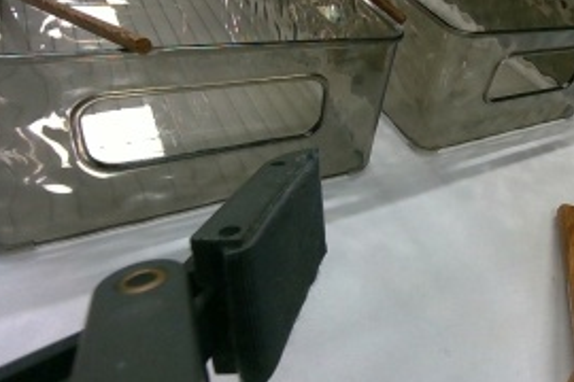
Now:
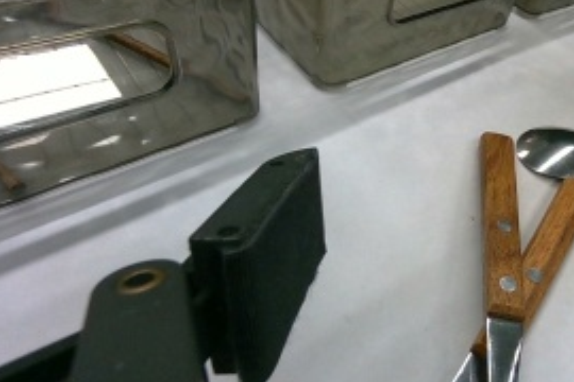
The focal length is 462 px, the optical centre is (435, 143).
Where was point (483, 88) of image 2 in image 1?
[556, 167]
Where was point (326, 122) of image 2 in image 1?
[422, 179]
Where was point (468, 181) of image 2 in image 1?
[548, 246]
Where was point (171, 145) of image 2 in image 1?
hidden
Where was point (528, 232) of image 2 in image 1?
out of view
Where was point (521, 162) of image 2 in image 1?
out of view
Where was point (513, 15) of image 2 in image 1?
out of view
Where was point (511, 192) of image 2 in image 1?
out of view
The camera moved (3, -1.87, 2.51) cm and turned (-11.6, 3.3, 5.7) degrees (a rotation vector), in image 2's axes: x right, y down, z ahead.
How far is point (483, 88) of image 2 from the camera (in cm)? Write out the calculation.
Match in image 1: (556, 167)
Lens distortion: small
With the camera's turn undone = (556, 167) rotated by (11.6, -3.3, -5.7) degrees = (526, 62)
Shift in x = 526 - 483 = 43 px
Pixels from centre = 526 - 435 = 91 px
Depth = (focal length · move right - pixels from centre · move ahead) / shift = (462 · 3 - 91 · 2.51) / 43 = (1386 - 228.41) / 43 = 1157.59 / 43 = 26.9 cm
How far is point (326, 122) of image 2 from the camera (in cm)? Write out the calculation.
Match in image 1: (422, 179)
Lens distortion: small
With the camera's turn undone = (422, 179) rotated by (11.6, -3.3, -5.7) degrees = (394, 88)
Shift in x = 394 - 326 = 68 px
Pixels from centre = 394 - 435 = -41 px
Depth = (focal length · move right - pixels from centre · move ahead) / shift = (462 · 3 - (-41) · 2.51) / 68 = (1386 - (-102.91)) / 68 = 1488.91 / 68 = 21.9 cm
